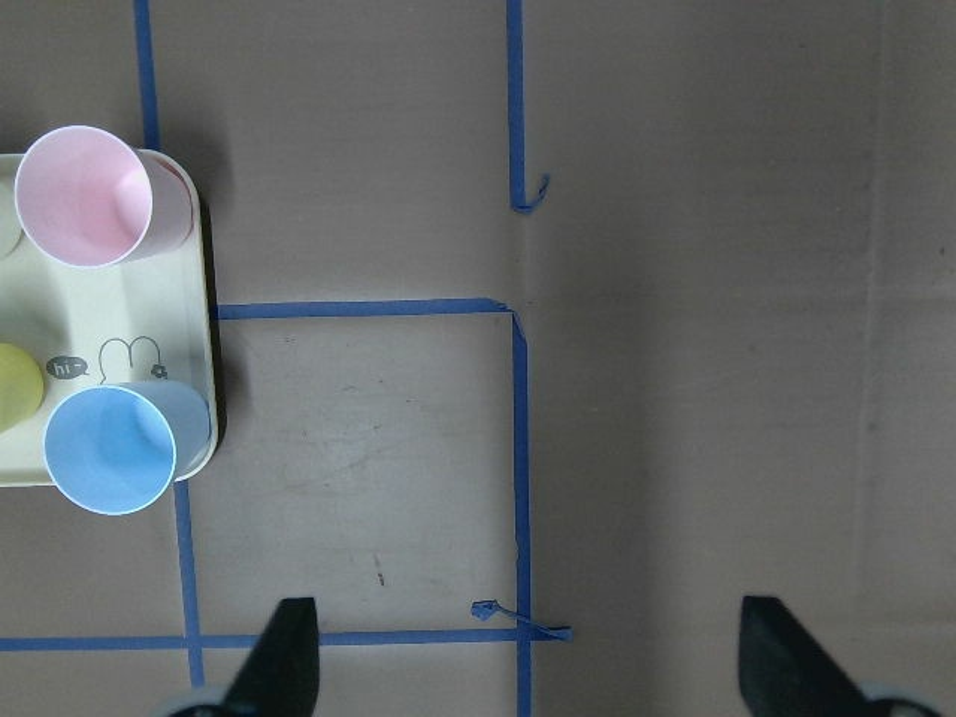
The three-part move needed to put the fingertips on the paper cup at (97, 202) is 10.4 inches left, 5.0 inches up and 11.9 inches forward.
